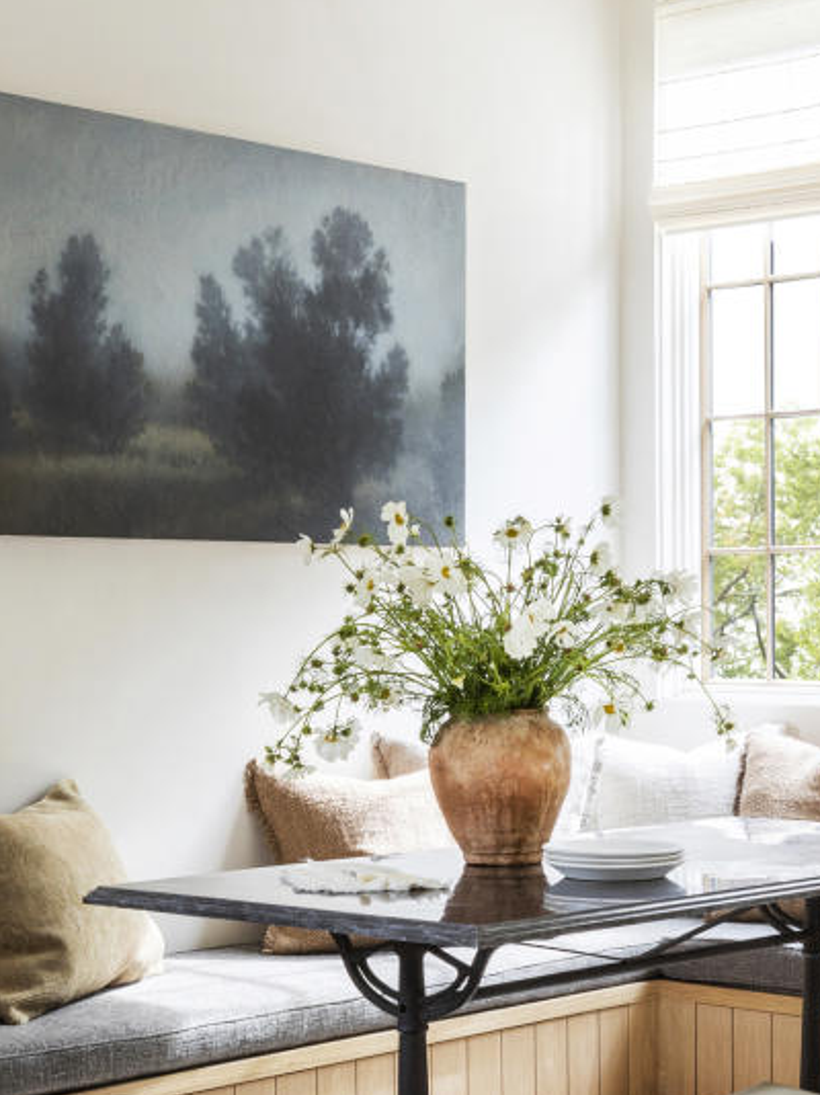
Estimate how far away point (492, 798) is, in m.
3.445
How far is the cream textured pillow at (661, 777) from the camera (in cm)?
527.0
